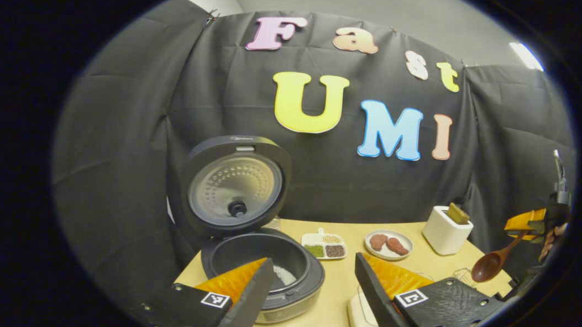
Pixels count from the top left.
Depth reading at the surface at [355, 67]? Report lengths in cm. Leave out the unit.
74.6
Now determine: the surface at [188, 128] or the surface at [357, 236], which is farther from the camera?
surface at [188, 128]
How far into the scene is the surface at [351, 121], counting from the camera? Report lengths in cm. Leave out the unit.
78.3
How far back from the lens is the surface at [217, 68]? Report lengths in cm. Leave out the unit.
75.4
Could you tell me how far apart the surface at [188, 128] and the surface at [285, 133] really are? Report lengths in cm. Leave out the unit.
51.2
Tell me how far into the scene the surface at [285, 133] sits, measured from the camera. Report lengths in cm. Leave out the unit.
79.7
